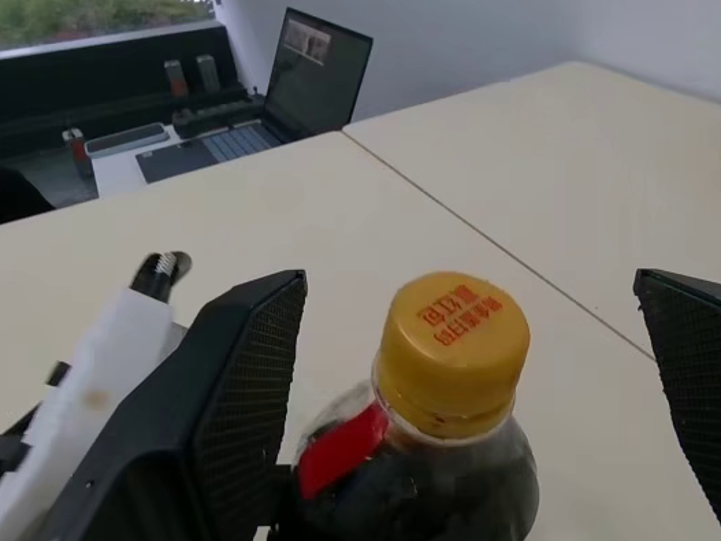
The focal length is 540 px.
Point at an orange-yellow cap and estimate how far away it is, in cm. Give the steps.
Position in the image: (454, 344)
Edges: (432, 434), (471, 277)
Size in pixels = √((471 - 432)² + (434 - 277)²) = 162 px
Real size ≈ 3.2 cm
Distance from the camera = focal length · real size / size in pixels = 540 · 3.2 / 162 = 10.7 cm
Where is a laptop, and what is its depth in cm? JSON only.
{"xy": [320, 60], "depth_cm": 89.3}
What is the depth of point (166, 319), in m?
0.120
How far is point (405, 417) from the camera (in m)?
0.105
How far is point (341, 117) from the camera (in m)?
0.868
